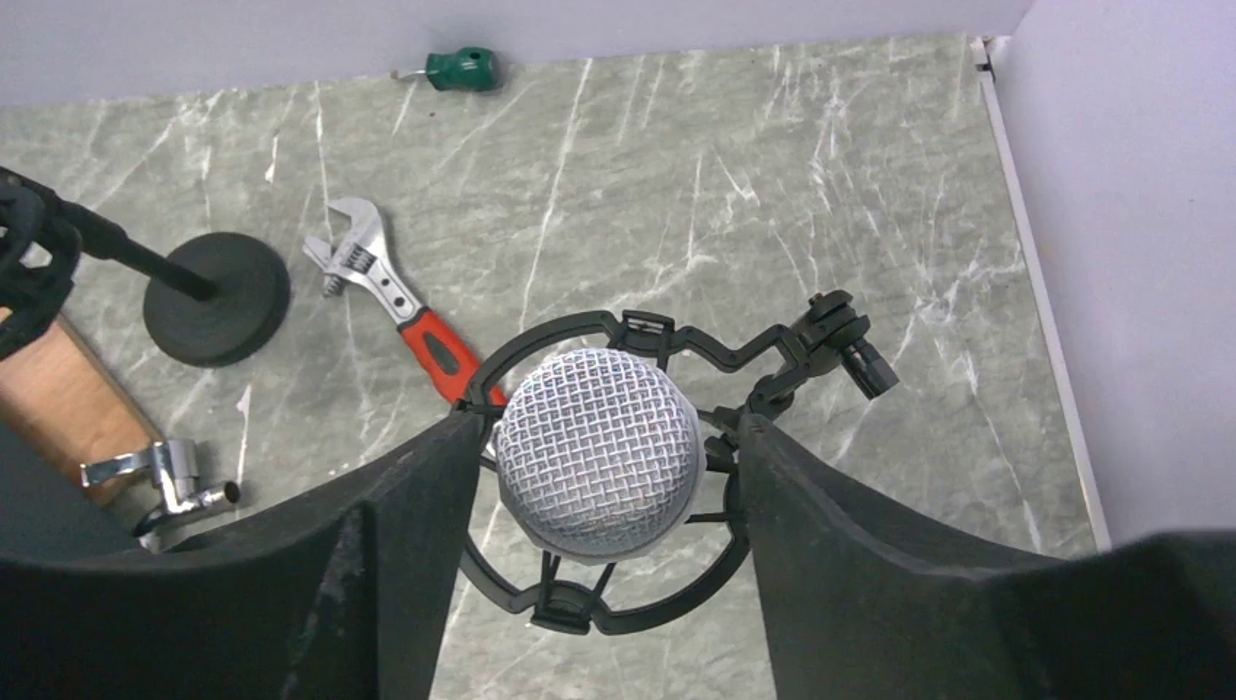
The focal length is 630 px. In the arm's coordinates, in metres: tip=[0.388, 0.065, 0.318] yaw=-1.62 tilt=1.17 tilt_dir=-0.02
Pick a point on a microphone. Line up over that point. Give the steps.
Microphone: pixel (595, 445)
Where the gripper would land: (605, 426)
Offset right in the picture ≈ 0.000 m
Offset up in the picture ≈ -0.008 m
Picture right, in the arm's axes = (cos(yaw), sin(yaw)) = (cos(-1.62), sin(-1.62)) = (-0.049, -0.999)
Picture up, in the arm's axes = (-sin(yaw), cos(yaw)) = (0.999, -0.049)
Move = offset right × picture right + offset up × picture up = 0.000 × (-0.049, -0.999) + (-0.008) × (0.999, -0.049) = (-0.008, 0.000) m
Target = tip + move = (0.388, 0.065) + (-0.008, 0.000) = (0.380, 0.065) m
Distance to move = √((-0.008)² + 0.000²) = 0.008 m
Lined up before moving (within 0.02 m)? 0.008 < 0.02, so yes
